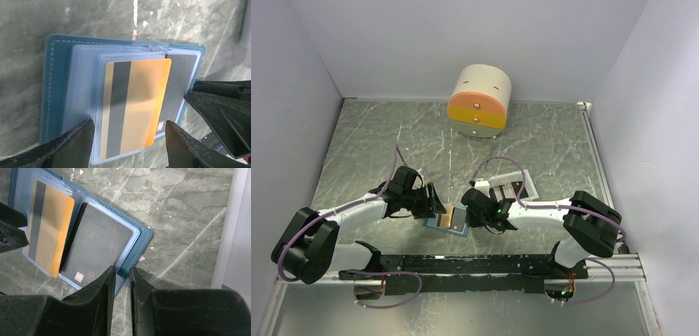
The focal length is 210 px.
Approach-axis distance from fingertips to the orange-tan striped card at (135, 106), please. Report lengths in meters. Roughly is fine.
Around 0.02 m.
